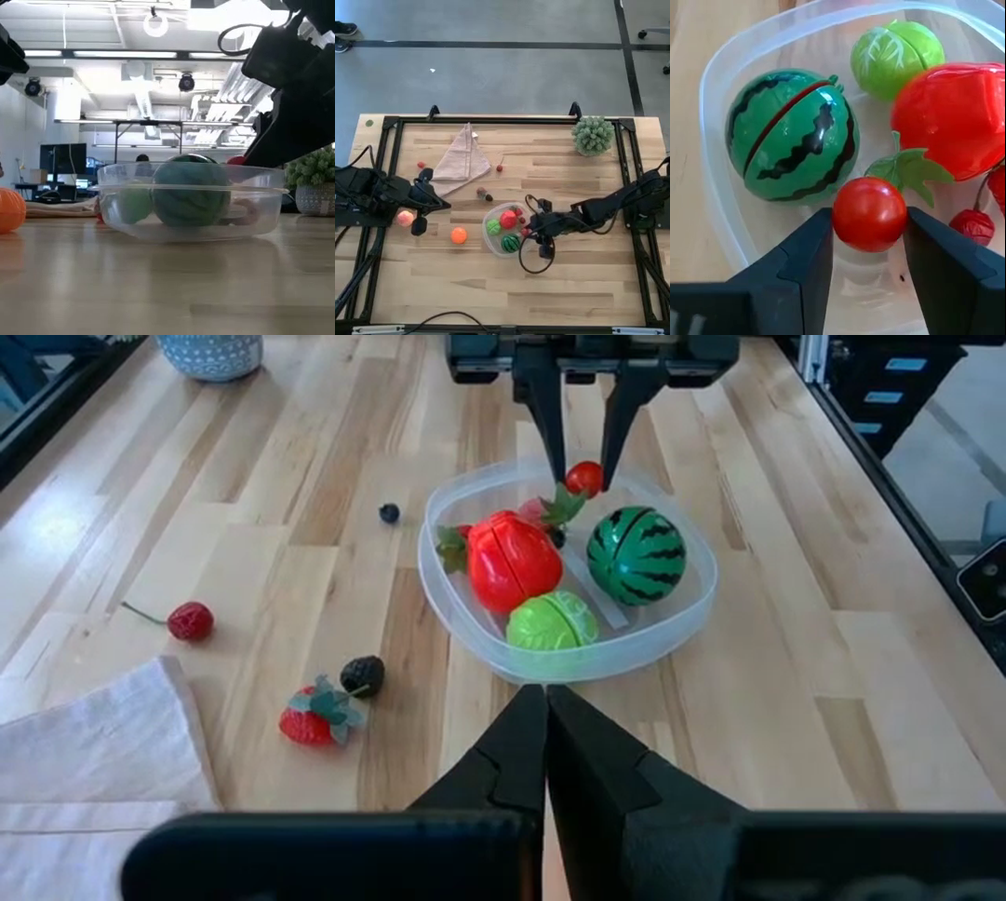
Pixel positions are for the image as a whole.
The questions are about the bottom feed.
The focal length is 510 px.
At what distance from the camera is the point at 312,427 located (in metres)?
0.470

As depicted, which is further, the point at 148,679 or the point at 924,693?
the point at 924,693

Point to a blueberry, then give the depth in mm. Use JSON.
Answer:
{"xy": [388, 513], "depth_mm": 394}

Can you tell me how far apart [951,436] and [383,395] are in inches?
107.21

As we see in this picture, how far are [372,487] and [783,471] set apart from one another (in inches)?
14.37

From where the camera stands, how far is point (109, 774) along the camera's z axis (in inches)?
10.33

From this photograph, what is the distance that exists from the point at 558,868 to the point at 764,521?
32.0cm

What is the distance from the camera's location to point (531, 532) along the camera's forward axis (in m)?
0.315

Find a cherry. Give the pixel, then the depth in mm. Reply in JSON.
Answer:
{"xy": [191, 618], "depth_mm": 313}

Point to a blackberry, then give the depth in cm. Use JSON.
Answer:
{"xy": [362, 674], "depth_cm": 29.4}

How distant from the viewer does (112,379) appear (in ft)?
1.665

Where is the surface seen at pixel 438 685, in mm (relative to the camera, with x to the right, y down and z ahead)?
(-42, 38, 309)

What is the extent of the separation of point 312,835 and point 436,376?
0.575 metres

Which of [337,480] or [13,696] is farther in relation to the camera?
[337,480]

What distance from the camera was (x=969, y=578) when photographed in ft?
1.180

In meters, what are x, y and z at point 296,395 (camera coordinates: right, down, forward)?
(-0.210, -0.226, 0.503)

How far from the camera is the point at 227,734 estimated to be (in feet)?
0.935

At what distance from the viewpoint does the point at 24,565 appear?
355 millimetres

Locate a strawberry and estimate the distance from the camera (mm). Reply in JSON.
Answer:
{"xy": [315, 717], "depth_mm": 274}

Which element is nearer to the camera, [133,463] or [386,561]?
[386,561]

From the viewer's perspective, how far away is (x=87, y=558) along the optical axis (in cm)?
36.2
